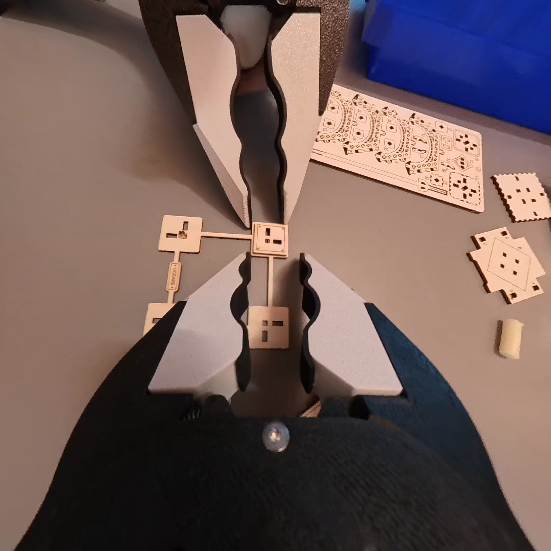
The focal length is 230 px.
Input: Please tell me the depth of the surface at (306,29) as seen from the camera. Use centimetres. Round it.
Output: About 11 cm from the camera.
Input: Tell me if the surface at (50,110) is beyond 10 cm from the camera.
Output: yes
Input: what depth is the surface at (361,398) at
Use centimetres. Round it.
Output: 6 cm or so.
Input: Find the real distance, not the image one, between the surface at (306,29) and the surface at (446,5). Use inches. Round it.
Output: Estimated: 6 in.
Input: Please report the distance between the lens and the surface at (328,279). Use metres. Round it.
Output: The camera is 0.11 m from the surface at (328,279).
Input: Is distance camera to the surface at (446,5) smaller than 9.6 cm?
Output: no
